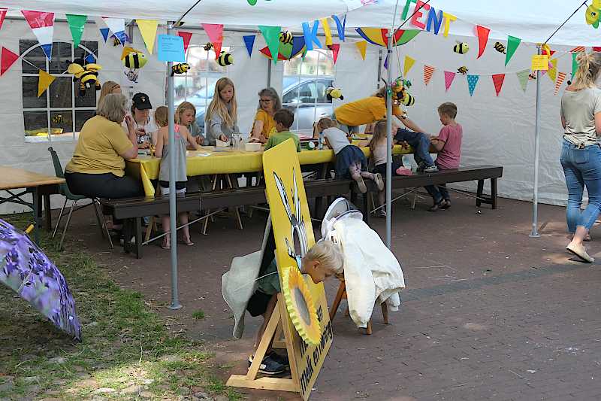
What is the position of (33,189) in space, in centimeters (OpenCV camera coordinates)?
(-245, -10, 696)

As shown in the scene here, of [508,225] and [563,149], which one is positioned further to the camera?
[508,225]

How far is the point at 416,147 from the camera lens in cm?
983

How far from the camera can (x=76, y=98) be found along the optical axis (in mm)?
9375

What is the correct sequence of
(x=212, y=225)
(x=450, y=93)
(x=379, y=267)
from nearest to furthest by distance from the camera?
1. (x=379, y=267)
2. (x=212, y=225)
3. (x=450, y=93)

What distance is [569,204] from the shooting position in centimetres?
761

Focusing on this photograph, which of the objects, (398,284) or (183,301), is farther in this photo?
(183,301)

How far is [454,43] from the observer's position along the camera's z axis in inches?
441

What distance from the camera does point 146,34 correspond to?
5.05m

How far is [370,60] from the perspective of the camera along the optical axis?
11656 mm

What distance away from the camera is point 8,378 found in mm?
4262

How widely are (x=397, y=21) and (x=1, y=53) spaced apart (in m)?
4.55

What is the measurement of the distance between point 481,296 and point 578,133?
2.15 metres

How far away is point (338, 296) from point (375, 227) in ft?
12.2

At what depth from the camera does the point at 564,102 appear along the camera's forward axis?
7.34 metres

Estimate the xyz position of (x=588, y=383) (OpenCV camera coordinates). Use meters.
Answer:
(1.66, 1.05, 4.37)

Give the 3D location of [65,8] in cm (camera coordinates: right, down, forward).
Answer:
(-151, -123, 488)

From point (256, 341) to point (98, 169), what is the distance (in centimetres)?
350

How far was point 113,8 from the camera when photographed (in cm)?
505

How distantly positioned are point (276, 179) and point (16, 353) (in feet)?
6.58

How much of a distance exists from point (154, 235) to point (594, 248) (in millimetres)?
4578

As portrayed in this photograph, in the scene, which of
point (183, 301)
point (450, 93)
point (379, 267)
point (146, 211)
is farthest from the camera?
point (450, 93)

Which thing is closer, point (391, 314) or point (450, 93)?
point (391, 314)
